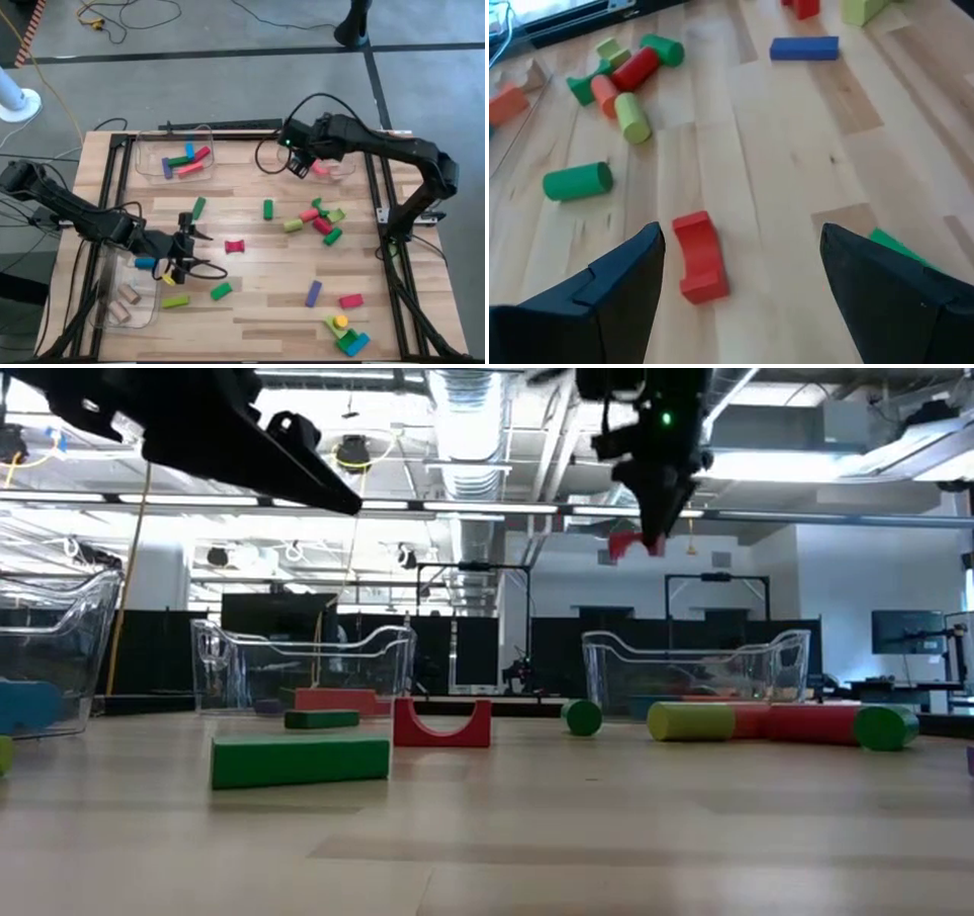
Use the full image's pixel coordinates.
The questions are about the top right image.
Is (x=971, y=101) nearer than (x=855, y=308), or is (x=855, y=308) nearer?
(x=855, y=308)

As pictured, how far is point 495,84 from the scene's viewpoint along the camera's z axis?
45.1 cm

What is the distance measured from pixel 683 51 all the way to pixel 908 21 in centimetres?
27.1

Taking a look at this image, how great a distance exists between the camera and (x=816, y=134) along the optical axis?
31.6 cm

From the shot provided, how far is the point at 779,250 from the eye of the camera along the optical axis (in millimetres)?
255

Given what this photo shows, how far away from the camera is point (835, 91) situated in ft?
1.135

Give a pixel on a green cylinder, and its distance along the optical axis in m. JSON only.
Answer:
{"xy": [576, 181], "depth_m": 0.310}

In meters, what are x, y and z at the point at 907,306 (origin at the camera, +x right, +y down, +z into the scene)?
(0.036, 0.025, 0.069)

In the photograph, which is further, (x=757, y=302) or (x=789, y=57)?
(x=789, y=57)

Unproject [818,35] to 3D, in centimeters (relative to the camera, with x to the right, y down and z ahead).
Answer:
(10.6, -17.9, 40.7)

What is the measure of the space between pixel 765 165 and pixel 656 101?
6.91 inches

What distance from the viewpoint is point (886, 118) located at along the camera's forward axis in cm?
31.0

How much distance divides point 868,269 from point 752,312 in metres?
0.168

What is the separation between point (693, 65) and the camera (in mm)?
429

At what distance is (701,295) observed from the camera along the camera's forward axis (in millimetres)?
232

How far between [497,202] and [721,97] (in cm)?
28.1

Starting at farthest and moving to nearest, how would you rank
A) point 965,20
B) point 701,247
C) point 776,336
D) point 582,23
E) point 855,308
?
point 582,23, point 965,20, point 701,247, point 776,336, point 855,308

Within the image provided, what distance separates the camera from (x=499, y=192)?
14.18 inches

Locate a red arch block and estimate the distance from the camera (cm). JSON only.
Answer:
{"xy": [701, 256], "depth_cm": 25.3}
